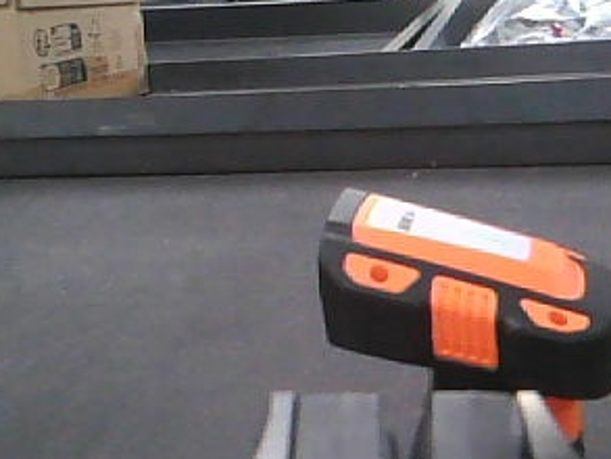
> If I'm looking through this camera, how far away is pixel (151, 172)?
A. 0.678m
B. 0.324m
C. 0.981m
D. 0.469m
C
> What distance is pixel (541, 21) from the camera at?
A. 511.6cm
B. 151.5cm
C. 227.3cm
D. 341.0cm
B
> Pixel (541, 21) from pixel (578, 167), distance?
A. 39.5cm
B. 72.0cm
B
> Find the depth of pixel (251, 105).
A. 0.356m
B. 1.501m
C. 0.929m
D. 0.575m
C
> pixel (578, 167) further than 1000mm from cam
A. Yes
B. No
B
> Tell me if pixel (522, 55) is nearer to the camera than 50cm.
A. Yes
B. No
B
